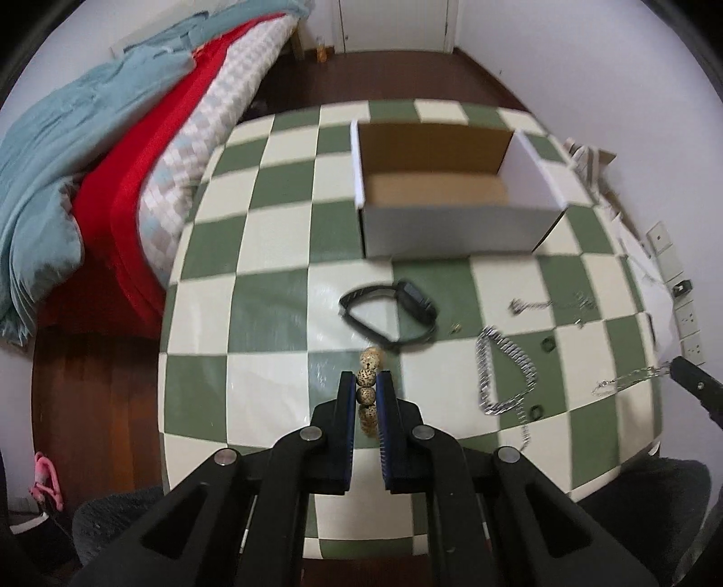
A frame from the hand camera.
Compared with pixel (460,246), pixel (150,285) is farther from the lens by 10.4 centimeters.
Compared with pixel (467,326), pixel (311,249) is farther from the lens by 3.9 centimeters.
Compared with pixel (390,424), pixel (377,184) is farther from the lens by 20.6 centimeters.
